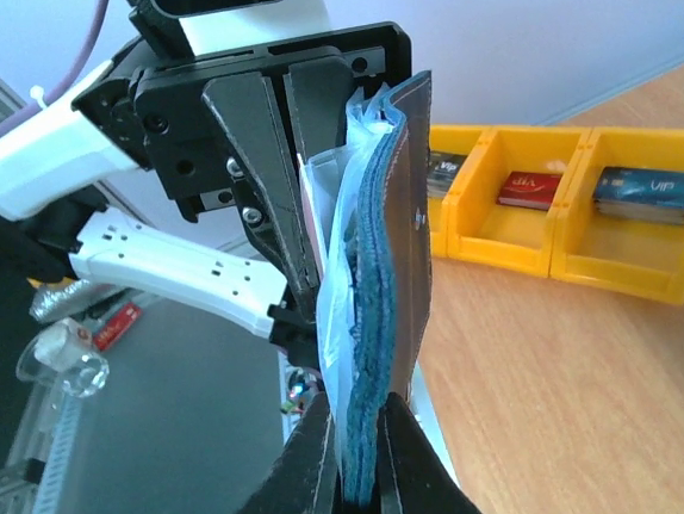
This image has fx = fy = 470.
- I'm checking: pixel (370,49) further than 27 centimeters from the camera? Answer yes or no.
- no
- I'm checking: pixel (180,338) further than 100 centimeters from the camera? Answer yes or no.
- no
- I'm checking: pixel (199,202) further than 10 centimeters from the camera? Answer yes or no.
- yes
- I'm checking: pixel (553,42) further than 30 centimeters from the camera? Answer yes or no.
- yes
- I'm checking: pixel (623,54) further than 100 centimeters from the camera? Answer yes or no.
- no
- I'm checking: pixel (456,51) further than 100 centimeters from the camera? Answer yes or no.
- no
